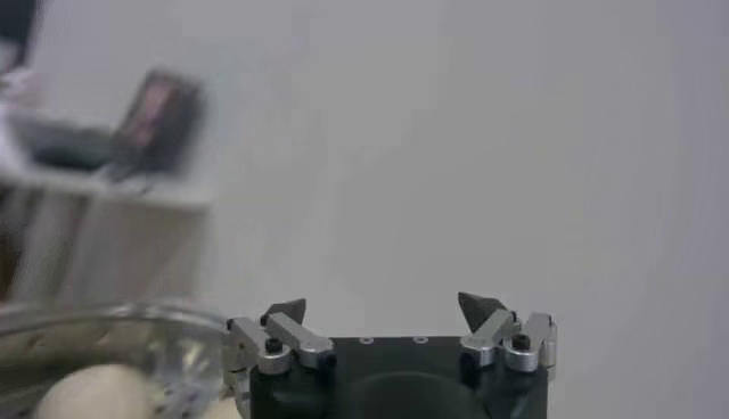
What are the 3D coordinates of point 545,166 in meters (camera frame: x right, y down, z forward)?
(0.226, -0.063, 0.475)

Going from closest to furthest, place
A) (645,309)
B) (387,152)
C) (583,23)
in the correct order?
1. (645,309)
2. (583,23)
3. (387,152)

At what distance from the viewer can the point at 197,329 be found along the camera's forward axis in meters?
0.386

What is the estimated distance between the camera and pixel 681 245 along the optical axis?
0.379 metres

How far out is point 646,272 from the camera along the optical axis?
390mm

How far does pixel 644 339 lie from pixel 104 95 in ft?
5.515

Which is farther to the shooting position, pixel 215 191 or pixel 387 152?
pixel 215 191

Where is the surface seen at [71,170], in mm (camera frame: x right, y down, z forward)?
(-568, -89, 712)

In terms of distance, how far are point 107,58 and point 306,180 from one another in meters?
1.226

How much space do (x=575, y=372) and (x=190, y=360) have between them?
0.407 m

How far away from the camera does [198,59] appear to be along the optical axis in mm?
1038

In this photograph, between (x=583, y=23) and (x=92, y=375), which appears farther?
(x=583, y=23)

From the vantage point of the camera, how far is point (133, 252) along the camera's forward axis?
1.050 metres

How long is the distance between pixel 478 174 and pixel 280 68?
52.8 centimetres

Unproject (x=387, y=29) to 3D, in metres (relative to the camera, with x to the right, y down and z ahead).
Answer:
(0.037, -0.336, 0.670)

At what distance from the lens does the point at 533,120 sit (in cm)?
49.5

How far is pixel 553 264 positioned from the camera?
0.445 meters

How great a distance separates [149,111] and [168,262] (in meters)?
0.459

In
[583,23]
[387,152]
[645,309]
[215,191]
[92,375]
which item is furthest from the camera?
[215,191]

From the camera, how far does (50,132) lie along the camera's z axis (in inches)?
35.94

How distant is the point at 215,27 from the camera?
101.7 cm

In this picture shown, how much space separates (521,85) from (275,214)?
0.489 meters
